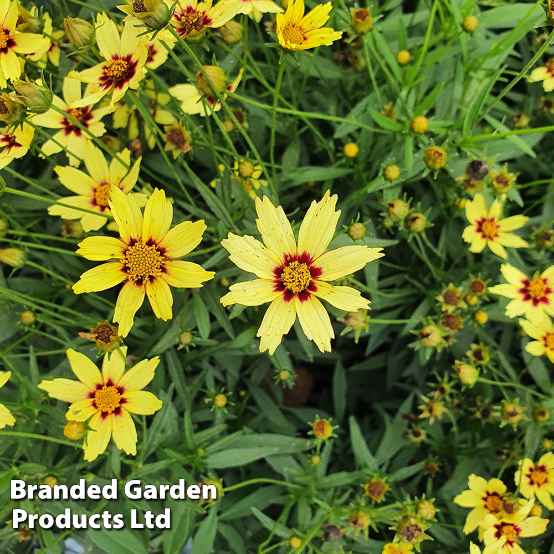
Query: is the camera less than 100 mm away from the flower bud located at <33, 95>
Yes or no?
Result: no
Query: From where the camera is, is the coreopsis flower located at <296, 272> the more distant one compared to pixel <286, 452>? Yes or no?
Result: no
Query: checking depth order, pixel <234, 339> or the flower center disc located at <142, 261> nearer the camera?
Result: That would be the flower center disc located at <142, 261>.
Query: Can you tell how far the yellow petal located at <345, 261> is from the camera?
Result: Depth: 221 mm.
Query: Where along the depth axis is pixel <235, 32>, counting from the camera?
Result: 249 mm from the camera.
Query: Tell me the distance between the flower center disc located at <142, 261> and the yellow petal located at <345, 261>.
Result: About 62 mm, straight-line.
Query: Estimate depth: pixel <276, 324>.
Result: About 218 mm.
